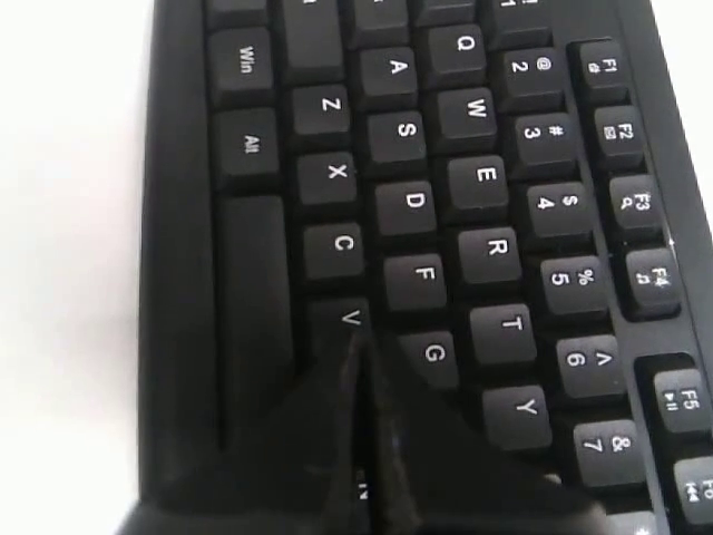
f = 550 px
How big is the depth gap between the spot at (372, 315) and the spot at (339, 427)? Use cm.

5.6 centimeters.

How big is the depth gap between the spot at (184, 279) and the spot at (398, 437)? Use cm.

6.4 centimeters.

If I'm looking through this camera, how far away is the spot at (643, 196)? Use cm.

13.8 centimeters.

Distance, the spot at (398, 437) to the spot at (643, 196)? Use cm.

10.0 centimeters.

How far off is the spot at (125, 276) from whoever took this picture? Use cm.

14.9 centimeters.

Give me the direct distance from the spot at (430, 216) to the spot at (339, 427). Use cm.

7.2 centimeters.

